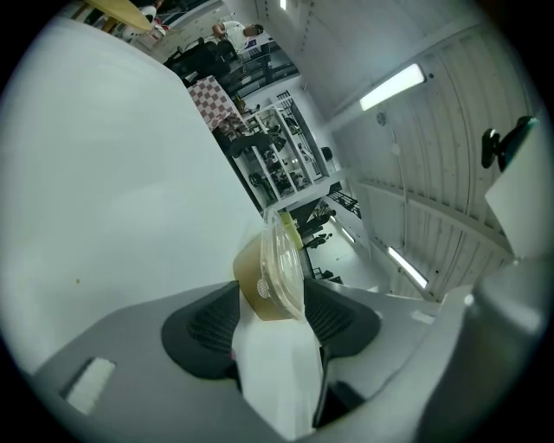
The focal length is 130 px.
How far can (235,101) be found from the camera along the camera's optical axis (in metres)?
5.340

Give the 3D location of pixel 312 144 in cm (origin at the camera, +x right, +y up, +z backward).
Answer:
(85.4, 168.3, -266.3)

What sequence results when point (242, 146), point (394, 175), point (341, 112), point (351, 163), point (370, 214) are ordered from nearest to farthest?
point (242, 146)
point (394, 175)
point (341, 112)
point (351, 163)
point (370, 214)

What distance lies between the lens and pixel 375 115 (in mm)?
1644

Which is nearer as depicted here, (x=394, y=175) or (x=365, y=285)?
(x=394, y=175)

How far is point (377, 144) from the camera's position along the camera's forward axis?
2.033m

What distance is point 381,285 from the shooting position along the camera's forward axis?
140.29 inches

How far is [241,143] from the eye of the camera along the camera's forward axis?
4.900 ft

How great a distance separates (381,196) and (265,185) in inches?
118.32

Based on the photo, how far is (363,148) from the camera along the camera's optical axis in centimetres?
255.8

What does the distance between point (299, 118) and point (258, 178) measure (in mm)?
1694

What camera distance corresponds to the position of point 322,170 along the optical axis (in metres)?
2.984

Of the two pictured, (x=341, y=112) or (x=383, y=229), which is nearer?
(x=341, y=112)

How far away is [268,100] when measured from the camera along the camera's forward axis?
6.285m

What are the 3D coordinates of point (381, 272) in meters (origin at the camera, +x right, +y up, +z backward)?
(3.793, -1.929, -3.723)

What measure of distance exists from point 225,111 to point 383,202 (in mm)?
3729

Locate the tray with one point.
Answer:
[272, 276]

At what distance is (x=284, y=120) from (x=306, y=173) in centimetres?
124.5
